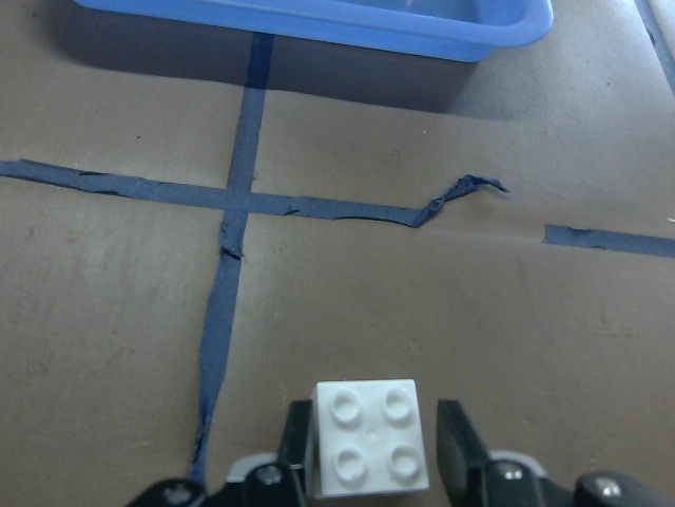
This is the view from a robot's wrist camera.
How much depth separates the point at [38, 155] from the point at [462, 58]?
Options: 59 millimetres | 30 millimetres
59 millimetres
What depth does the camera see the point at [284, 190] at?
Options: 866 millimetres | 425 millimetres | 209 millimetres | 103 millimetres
209 millimetres
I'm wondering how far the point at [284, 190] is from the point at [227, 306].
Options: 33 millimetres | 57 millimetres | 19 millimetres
57 millimetres
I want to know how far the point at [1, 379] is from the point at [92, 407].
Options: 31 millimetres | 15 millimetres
31 millimetres
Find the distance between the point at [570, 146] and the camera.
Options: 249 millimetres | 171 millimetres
249 millimetres
